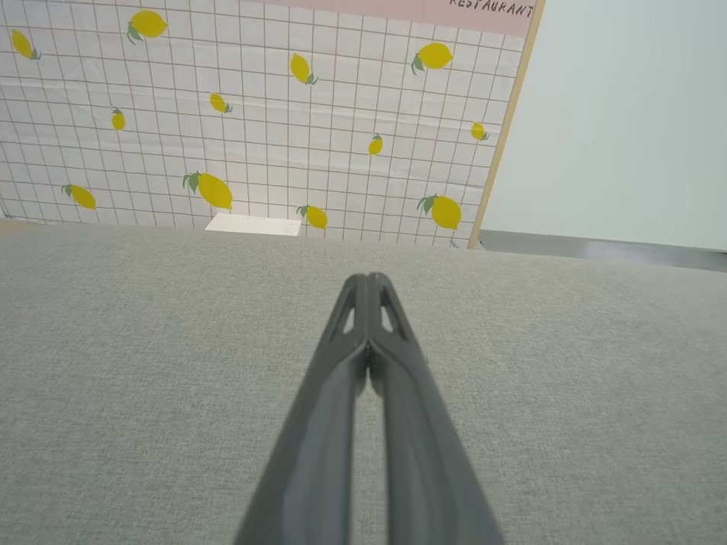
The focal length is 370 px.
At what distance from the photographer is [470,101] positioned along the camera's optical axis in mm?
802

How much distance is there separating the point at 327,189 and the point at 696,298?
718 mm

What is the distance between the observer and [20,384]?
0.752ft

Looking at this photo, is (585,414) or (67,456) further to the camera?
(585,414)

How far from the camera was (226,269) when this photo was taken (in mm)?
359

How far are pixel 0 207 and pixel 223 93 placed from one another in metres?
0.715

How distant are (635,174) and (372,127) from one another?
793mm

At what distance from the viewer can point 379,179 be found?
2.933 ft

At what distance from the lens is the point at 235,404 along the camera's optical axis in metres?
0.234

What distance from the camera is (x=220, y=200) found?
3.005 ft

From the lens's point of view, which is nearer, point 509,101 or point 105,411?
point 105,411

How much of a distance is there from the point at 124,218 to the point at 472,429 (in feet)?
3.353

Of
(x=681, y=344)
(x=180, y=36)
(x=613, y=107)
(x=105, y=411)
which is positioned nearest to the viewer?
(x=105, y=411)

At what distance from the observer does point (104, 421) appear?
0.706 feet

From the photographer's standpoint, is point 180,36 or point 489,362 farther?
point 180,36

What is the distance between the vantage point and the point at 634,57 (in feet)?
2.844

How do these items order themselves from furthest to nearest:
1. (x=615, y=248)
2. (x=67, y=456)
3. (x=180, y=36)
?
(x=615, y=248) > (x=180, y=36) > (x=67, y=456)

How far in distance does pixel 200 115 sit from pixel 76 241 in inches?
20.65

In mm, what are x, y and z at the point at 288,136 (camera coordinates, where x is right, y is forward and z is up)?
(-172, 831, 316)

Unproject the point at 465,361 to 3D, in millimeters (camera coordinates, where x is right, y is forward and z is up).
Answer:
(78, 287, -68)

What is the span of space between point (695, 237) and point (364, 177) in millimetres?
1110

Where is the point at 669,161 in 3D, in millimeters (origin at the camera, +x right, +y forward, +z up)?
(867, 1024, 314)

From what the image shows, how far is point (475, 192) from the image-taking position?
0.920 metres
